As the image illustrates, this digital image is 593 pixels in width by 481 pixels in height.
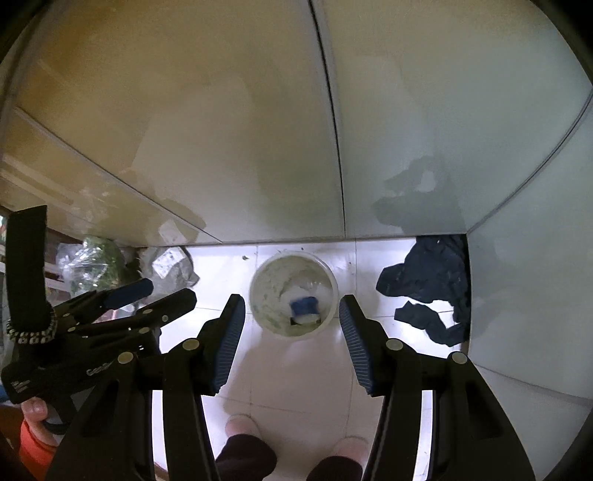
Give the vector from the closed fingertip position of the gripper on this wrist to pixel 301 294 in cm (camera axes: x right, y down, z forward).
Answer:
(1.6, 9.4, 44.2)

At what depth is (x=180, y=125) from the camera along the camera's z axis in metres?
0.196

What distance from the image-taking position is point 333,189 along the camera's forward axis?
33.0cm

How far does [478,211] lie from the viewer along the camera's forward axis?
34.6cm

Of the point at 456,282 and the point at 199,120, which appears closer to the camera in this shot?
the point at 199,120

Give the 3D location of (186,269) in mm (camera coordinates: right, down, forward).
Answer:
(-341, 83, 665)

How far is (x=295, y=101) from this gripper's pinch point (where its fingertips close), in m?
0.169

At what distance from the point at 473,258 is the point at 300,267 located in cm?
42.9

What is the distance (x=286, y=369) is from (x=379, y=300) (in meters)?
0.305

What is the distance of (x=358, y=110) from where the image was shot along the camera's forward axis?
18.0 cm

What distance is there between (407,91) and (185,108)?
20.5 cm

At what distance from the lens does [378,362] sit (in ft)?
0.231

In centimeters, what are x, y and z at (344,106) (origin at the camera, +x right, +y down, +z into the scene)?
(4.5, -12.4, 17.6)

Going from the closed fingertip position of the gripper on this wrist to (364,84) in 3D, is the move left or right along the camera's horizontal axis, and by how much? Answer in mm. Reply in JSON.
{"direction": "right", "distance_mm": 57}

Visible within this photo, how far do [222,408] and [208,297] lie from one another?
0.365m

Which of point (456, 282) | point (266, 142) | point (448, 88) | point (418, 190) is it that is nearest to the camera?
point (448, 88)

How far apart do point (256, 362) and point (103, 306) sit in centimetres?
55.4

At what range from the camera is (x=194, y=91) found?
155 millimetres

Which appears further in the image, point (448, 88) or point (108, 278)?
point (108, 278)

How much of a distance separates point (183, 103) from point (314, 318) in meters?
0.517

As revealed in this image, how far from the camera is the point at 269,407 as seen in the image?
51.6 cm

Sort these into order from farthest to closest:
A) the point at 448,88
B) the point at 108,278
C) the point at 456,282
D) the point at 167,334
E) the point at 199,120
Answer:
the point at 167,334, the point at 108,278, the point at 456,282, the point at 199,120, the point at 448,88

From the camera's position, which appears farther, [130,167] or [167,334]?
[167,334]

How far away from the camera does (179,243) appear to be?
640 mm

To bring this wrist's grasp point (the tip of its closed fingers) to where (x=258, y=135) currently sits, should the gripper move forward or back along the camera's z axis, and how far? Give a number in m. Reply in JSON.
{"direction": "forward", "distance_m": 0.092}

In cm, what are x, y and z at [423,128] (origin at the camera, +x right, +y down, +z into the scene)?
(13.3, -11.8, 18.6)

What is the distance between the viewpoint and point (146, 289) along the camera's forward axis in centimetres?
13.9
